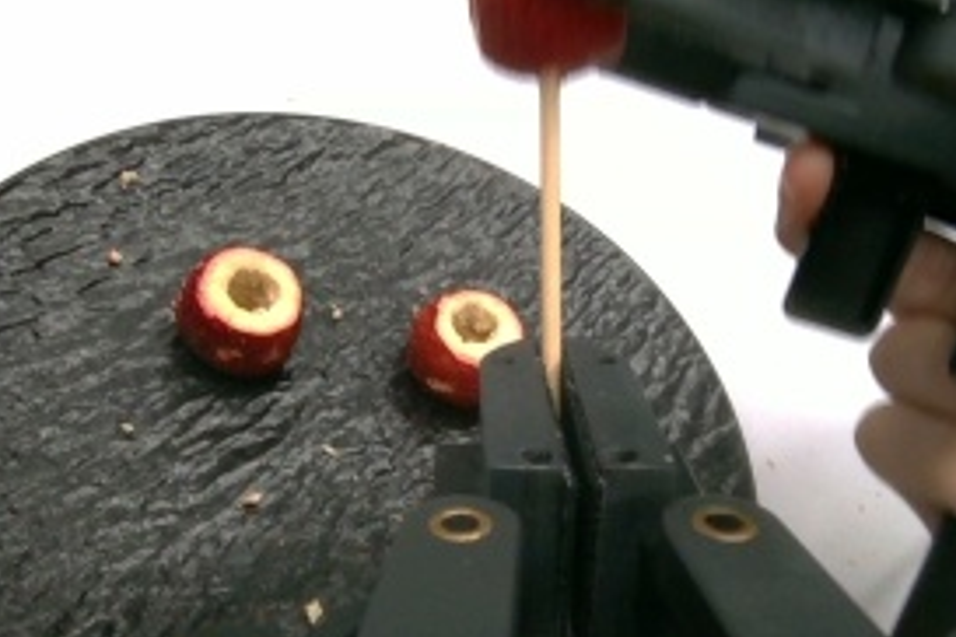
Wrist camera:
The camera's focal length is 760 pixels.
the red cored fruit slice located at column 239, row 299 how wide
[1] 6 millimetres [2] 28 millimetres [3] 13 millimetres [4] 3 millimetres
-> 2
If you stretched a string from the red cored fruit slice located at column 239, row 299 straight to the round black plate located at column 50, row 456, how long would it be?
[1] 39 millimetres [2] 55 millimetres
-> 2
What's the distance to the red cored fruit slice located at column 239, row 299 from the camera position?
[1] 270 millimetres [2] 187 millimetres
-> 2
